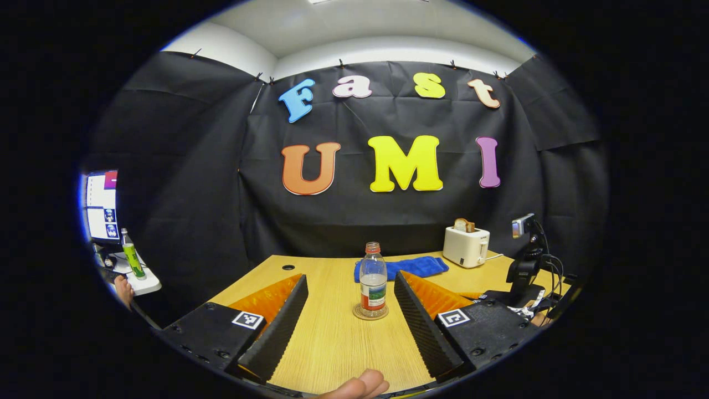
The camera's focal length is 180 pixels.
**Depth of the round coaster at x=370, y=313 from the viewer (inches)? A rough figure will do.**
Somewhere near 12 in.

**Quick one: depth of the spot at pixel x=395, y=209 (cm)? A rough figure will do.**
Looks like 73 cm.

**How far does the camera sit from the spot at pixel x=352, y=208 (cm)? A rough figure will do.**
Its depth is about 75 cm.

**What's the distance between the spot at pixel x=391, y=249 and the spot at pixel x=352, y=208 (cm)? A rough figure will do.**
My estimate is 27 cm.

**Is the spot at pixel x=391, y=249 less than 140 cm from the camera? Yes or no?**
yes

